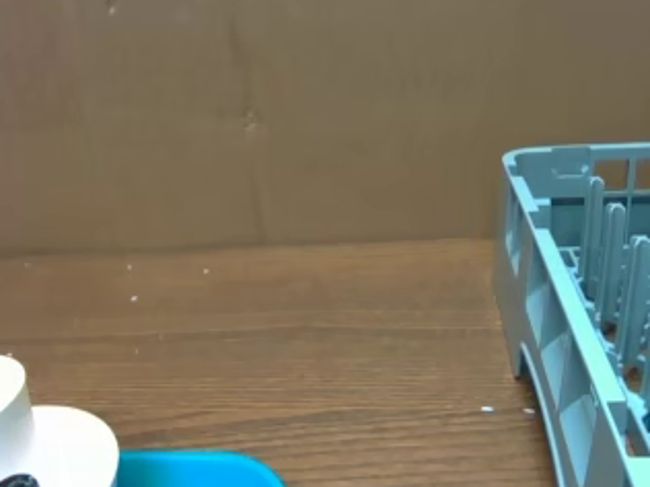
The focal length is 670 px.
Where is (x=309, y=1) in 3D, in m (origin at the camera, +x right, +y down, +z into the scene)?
(-0.012, -0.203, 0.568)

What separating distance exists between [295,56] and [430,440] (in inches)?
14.05

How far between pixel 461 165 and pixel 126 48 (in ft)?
1.03

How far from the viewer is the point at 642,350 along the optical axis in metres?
0.42

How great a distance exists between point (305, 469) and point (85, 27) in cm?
43.4

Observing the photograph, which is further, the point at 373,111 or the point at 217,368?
the point at 373,111

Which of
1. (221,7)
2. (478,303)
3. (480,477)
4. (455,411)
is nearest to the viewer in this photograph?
(480,477)

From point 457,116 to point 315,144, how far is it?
0.13 m

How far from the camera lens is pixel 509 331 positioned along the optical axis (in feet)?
1.51

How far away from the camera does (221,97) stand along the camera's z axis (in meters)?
0.61

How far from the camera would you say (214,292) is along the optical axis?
58.4cm

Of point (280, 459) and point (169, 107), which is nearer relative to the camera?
point (280, 459)

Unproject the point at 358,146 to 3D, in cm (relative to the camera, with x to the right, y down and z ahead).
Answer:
(3.2, -8.8, 61.6)

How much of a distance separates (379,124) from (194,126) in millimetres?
169

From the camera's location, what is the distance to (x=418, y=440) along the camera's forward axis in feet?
1.25

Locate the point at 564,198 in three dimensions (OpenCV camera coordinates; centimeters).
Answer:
(19.5, -3.7, 53.2)

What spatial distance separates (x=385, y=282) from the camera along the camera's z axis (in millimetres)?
574

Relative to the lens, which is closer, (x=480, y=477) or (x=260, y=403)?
(x=480, y=477)

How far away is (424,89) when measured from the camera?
58.8 cm

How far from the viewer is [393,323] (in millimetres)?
506

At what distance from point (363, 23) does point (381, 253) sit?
0.21 m

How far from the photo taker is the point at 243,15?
57.9 centimetres

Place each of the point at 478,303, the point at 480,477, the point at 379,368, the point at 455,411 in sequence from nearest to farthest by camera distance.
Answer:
the point at 480,477
the point at 455,411
the point at 379,368
the point at 478,303
